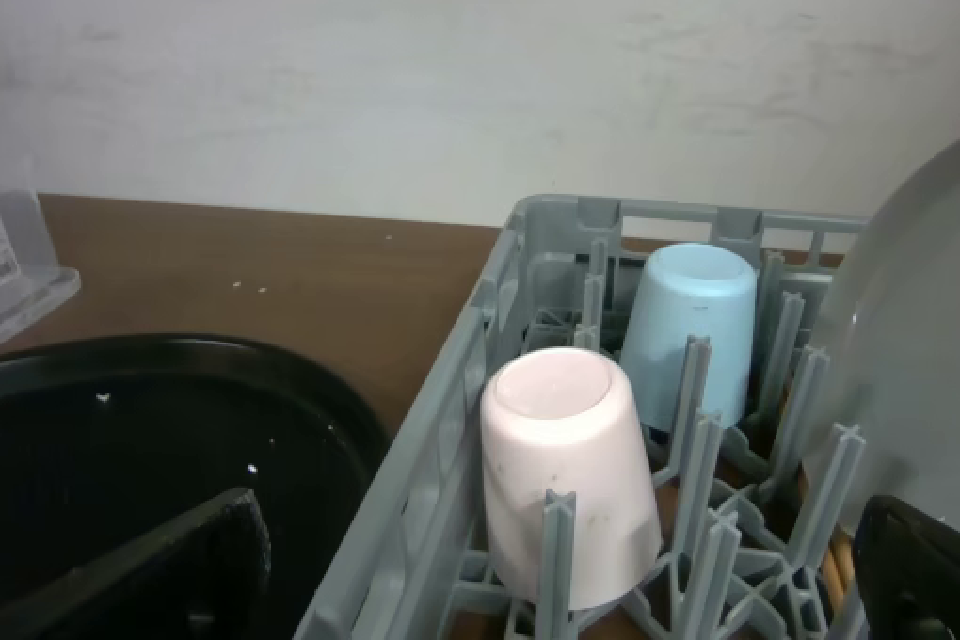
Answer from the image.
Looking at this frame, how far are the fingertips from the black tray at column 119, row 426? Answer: around 0.368 meters
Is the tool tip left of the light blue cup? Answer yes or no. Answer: yes
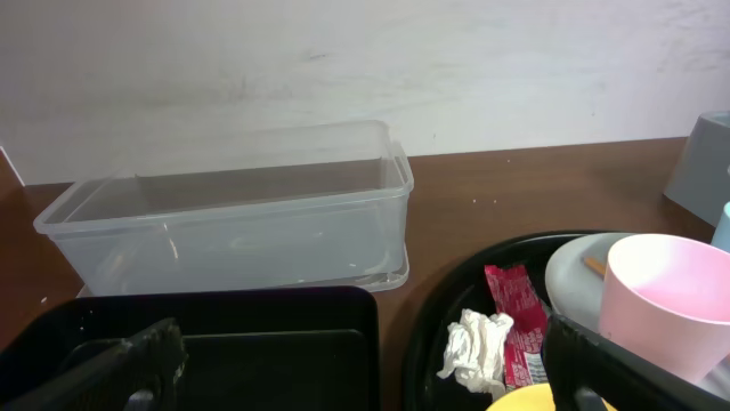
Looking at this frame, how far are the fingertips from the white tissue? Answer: around 0.207 meters
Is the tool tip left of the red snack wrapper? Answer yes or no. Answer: yes
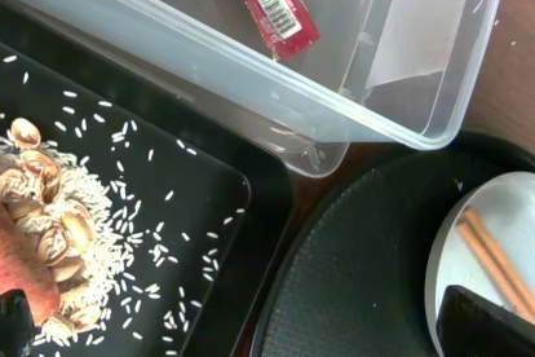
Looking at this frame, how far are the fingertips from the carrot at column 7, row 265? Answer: around 0.141 meters
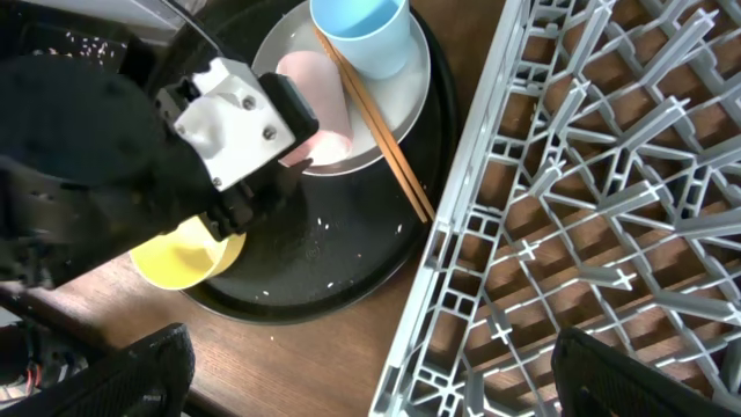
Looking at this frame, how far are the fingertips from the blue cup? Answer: around 0.307 meters
